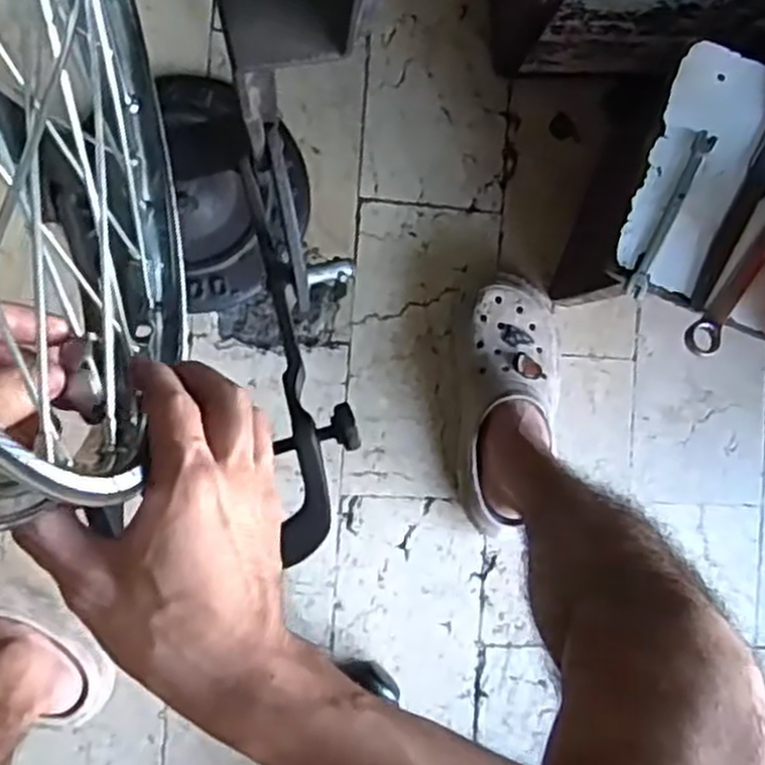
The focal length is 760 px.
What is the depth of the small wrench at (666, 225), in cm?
56.4
